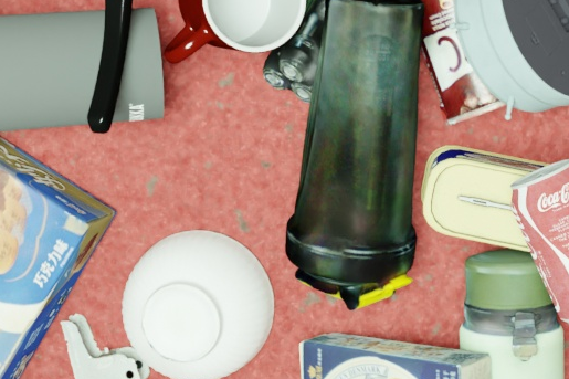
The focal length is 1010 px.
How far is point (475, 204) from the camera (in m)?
0.69
